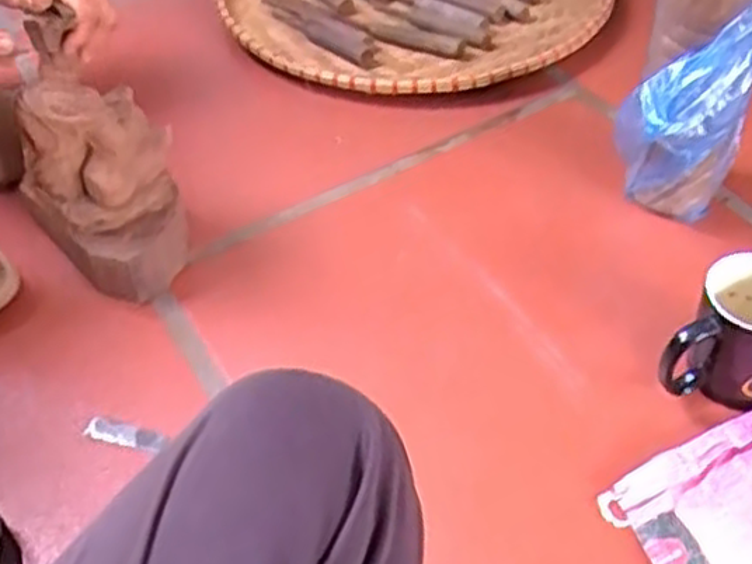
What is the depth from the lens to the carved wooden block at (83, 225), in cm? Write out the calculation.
Edge pixels: (75, 83), (126, 301)
Physical span across the line of sight: about 19.3 cm
Span in the image = sqrt((126 - 75)^2 + (301 - 83)^2) = 224 px
Focal length: about 920 px
Depth = focal length * physical span / span in the image = 920 * 19.3 / 224 = 79.3 cm
